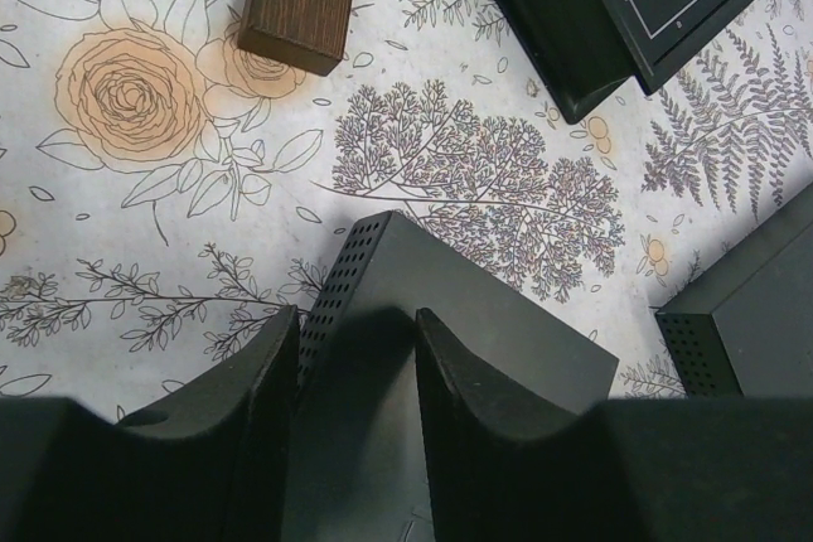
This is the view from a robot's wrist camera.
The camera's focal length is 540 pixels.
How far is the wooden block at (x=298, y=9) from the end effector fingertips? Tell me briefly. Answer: That's about 90 millimeters.
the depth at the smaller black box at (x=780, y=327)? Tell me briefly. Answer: About 226 millimeters.
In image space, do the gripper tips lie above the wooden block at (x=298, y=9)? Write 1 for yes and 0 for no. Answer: 0.
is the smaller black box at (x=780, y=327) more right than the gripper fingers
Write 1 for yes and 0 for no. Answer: 1
